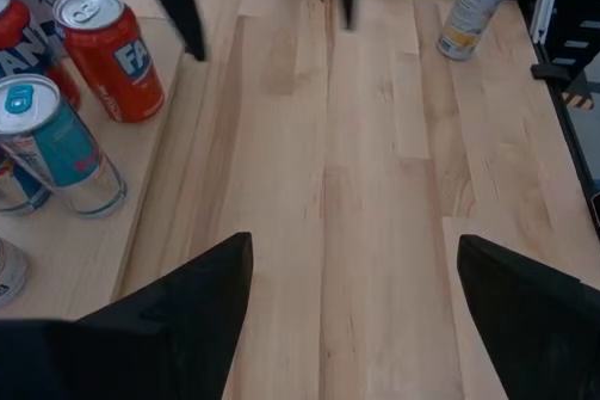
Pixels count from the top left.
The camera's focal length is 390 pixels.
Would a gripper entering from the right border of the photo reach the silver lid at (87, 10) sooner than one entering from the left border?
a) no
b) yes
a
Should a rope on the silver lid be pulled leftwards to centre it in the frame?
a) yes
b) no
b
